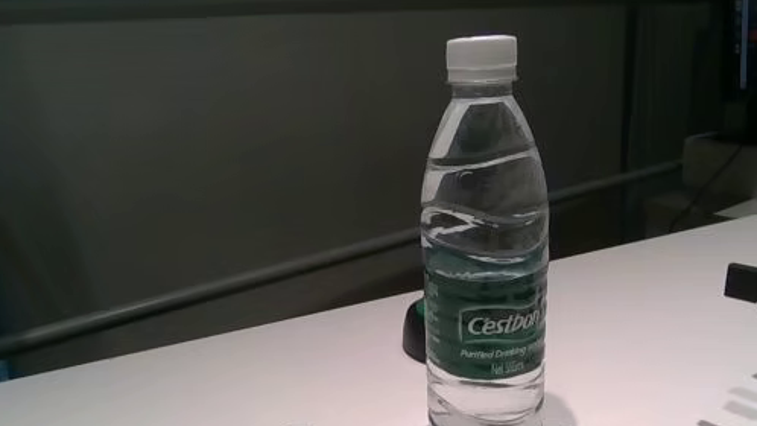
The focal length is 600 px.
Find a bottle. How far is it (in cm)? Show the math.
Position in the image: (484, 187)
Edge pixels: (424, 260), (547, 260)
Size in the image = 547 - 424 = 123 px
Real size ≈ 6.0 cm
Depth = focal length × real size / size in the image = 600 × 6.0 / 123 = 29.3 cm
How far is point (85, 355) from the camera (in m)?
0.911
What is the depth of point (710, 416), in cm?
37.2
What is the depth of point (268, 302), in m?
1.058
